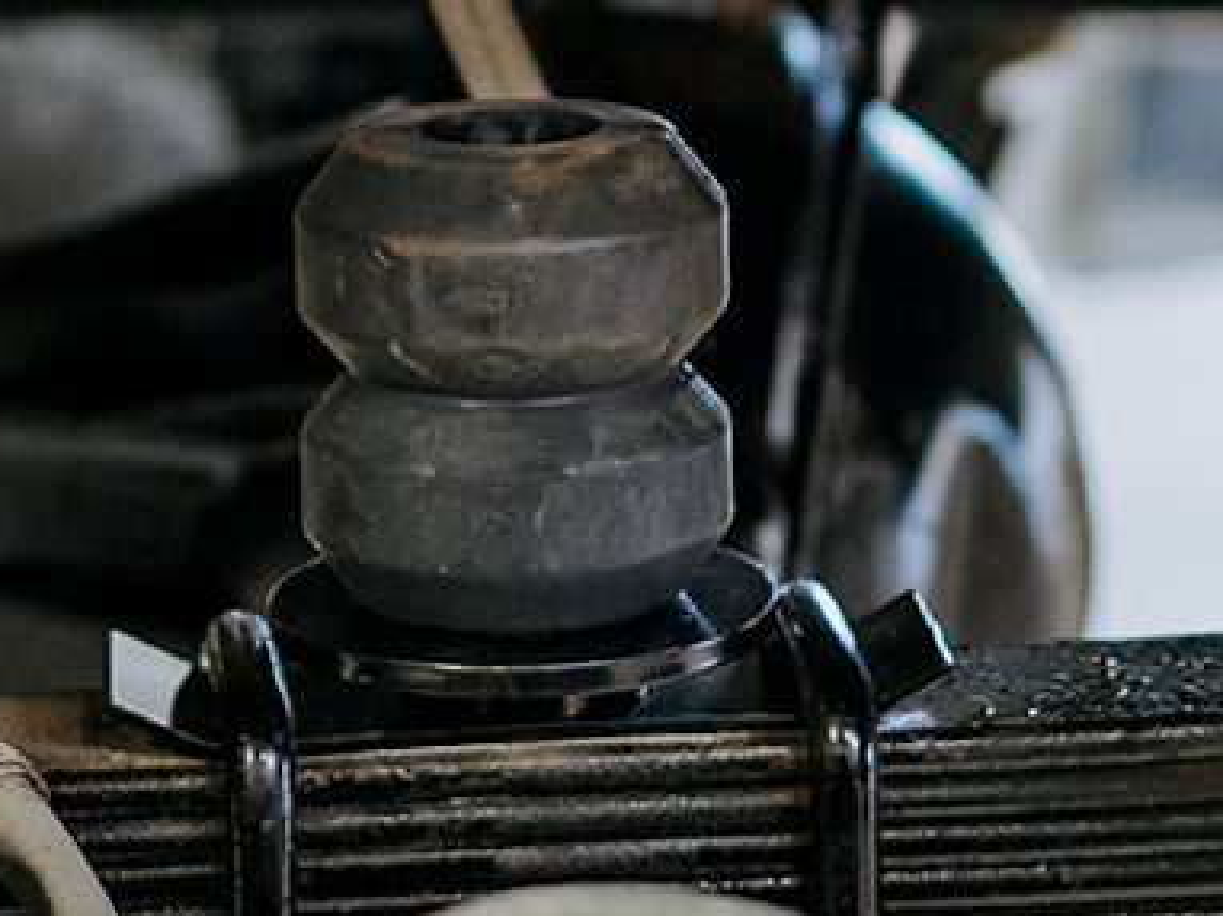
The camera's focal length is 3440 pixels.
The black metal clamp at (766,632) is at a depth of 69.8 centimeters.
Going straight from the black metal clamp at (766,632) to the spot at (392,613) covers 7.8 centimeters.
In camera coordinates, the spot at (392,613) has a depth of 67.5 centimeters.
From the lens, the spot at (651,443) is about 64.5 centimeters away.
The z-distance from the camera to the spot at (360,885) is 68.5 centimeters.
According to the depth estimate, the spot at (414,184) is 62.1 centimeters from the camera.
